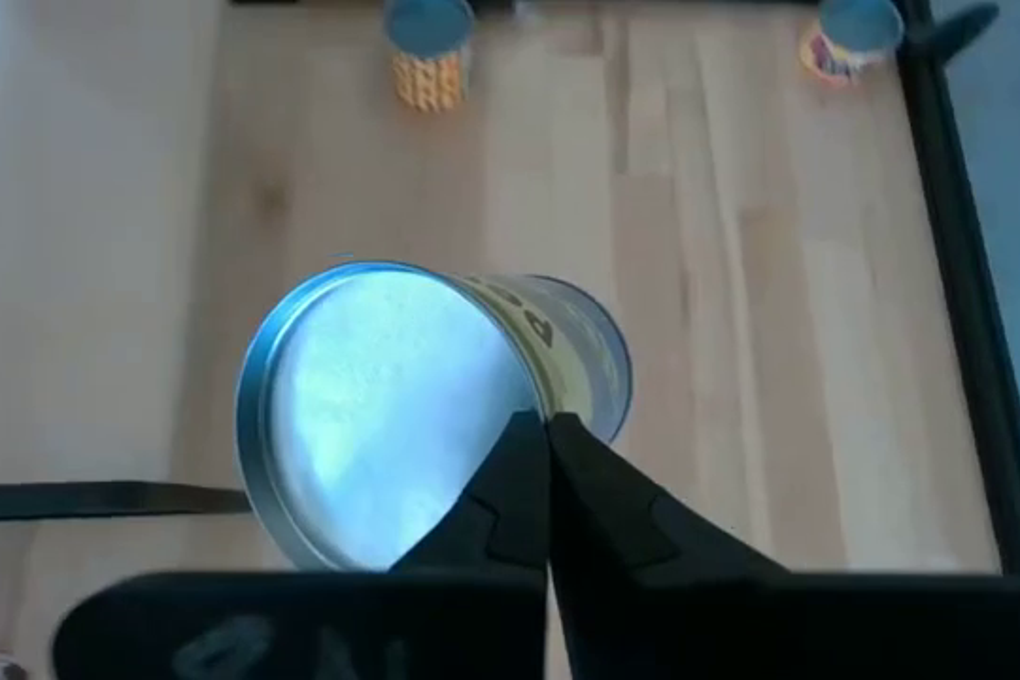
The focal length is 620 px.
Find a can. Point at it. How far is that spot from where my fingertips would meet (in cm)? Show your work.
Where the fingertips would meet: pixel (535, 437), depth ≈ 10.9 cm
Can: pixel (442, 27), depth ≈ 43.1 cm
Ahead = object depth − fingertip depth = 43.1 − 10.9 = 32.2 cm
Right of the fingertips ≈ -3.4 cm
Down from the fingertips ≈ -23.4 cm
Distance = √(ahead² + right² + down²) = √(32.2² + (-3.4)² + (-23.4)²) = 39.9 cm
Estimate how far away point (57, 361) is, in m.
0.265
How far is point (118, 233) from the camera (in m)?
0.283
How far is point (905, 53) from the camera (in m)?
0.485
